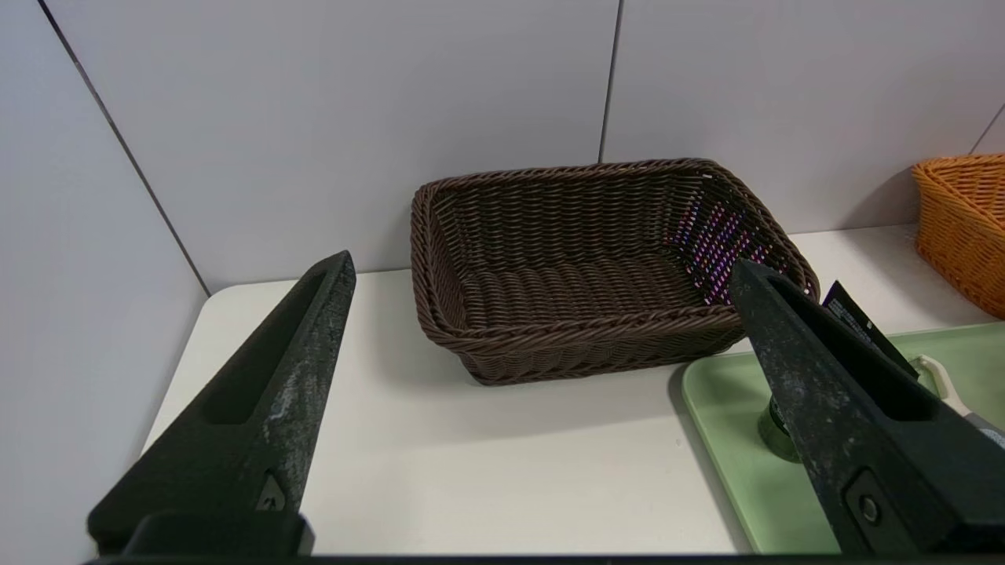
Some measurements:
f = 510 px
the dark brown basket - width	19.1 centimetres
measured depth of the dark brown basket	52.0 centimetres
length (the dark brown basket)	29.6 centimetres
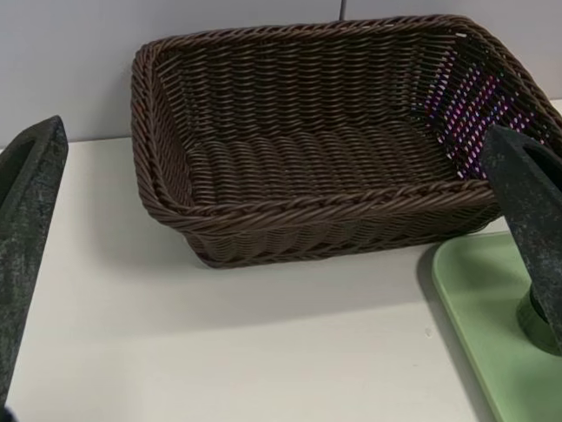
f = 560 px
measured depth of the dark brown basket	51.6 centimetres
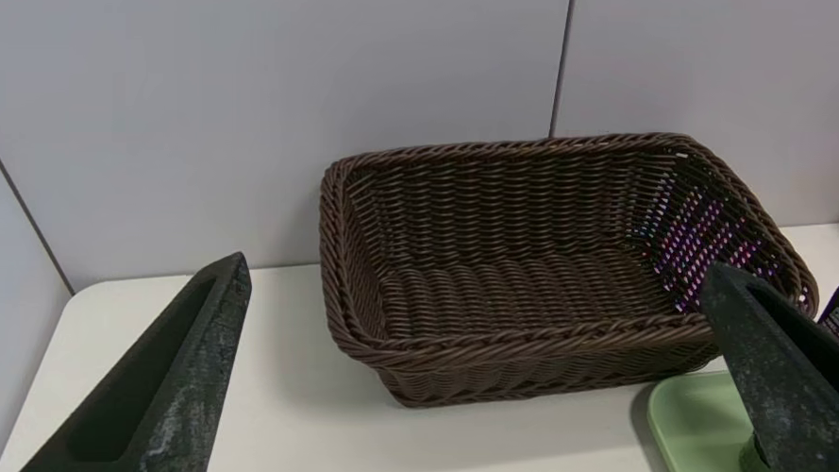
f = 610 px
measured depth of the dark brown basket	51.4 centimetres
